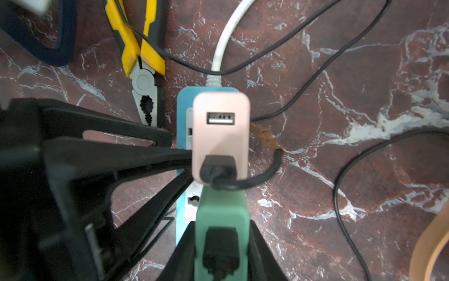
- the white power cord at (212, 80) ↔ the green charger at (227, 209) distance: 10.4 centimetres.
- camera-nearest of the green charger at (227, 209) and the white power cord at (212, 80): The green charger.
